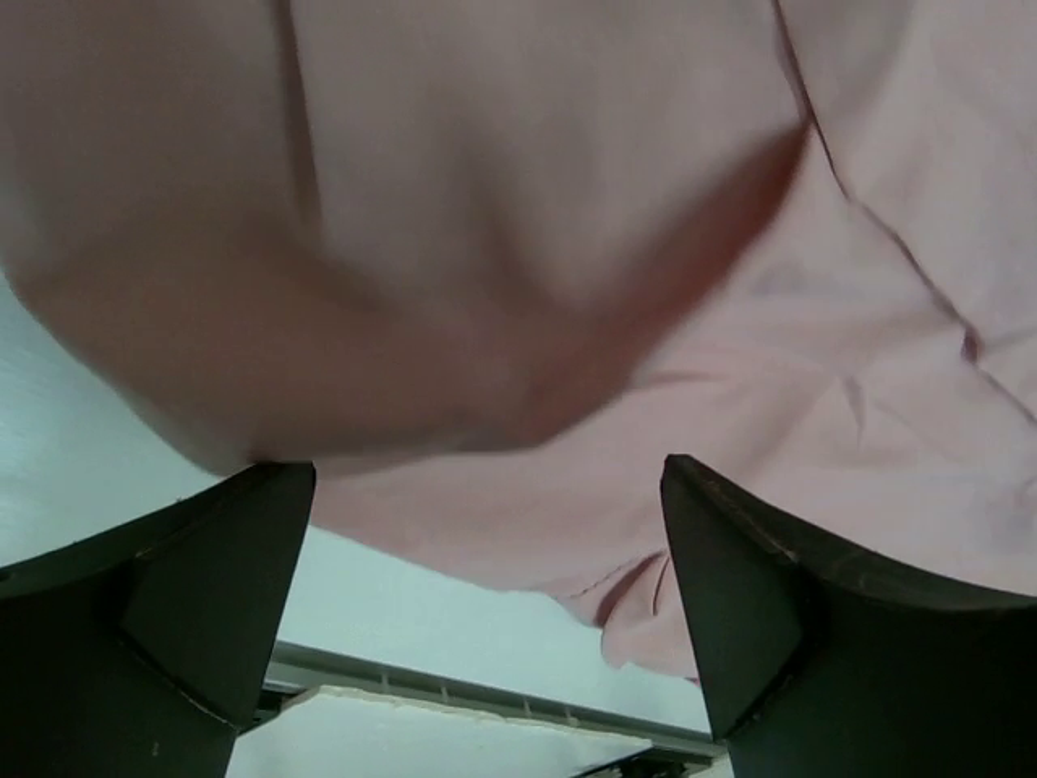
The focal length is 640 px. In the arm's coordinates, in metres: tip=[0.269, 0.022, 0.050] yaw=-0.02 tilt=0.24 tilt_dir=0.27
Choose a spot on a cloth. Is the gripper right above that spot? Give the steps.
Cloth: pixel (535, 243)
Spot straight below the gripper: (469, 410)
Offset right in the picture: about 0.020 m
Offset up in the picture: about 0.035 m
Picture right, in the arm's axes = (cos(yaw), sin(yaw)) = (cos(-0.02), sin(-0.02)) = (1.000, -0.020)
Picture up, in the arm's axes = (-sin(yaw), cos(yaw)) = (0.020, 1.000)
Move = offset right * picture right + offset up * picture up = 0.020 * (1.000, -0.020) + 0.035 * (0.020, 1.000) = (0.021, 0.035) m
New position = tip + move = (0.269, 0.022) + (0.021, 0.035) = (0.290, 0.057) m
Distance to move = sqrt(0.021^2 + 0.035^2) = 0.041 m
Lined up (within 0.02 m)? 0.041 >= 0.02, so no
